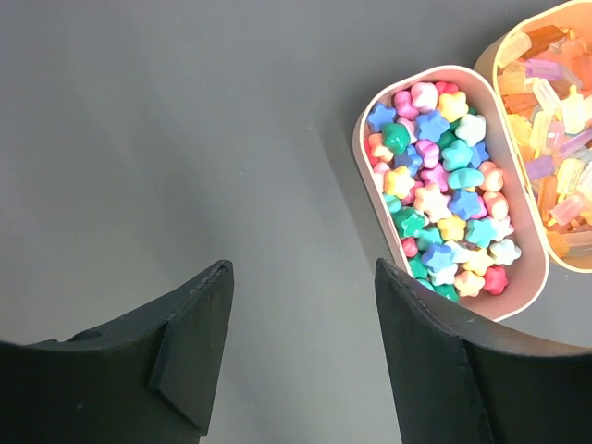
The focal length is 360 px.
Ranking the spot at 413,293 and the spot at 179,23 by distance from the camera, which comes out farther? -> the spot at 179,23
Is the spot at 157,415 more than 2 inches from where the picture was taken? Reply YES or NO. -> YES
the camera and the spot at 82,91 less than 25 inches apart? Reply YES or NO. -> YES
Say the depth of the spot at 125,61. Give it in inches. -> roughly 11.1 inches
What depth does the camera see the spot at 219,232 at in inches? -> roughly 11.8 inches
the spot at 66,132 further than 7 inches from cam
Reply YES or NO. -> YES
